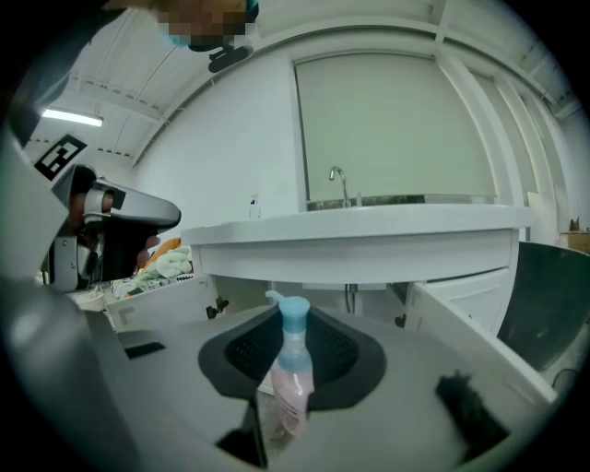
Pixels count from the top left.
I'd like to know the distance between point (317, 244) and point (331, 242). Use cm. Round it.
3 cm
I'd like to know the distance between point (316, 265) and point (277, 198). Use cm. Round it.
62 cm
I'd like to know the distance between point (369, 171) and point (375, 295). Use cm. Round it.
74 cm
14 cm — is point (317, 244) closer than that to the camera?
no
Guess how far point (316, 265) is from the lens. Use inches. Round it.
11 in
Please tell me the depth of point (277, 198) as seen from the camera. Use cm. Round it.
80 cm
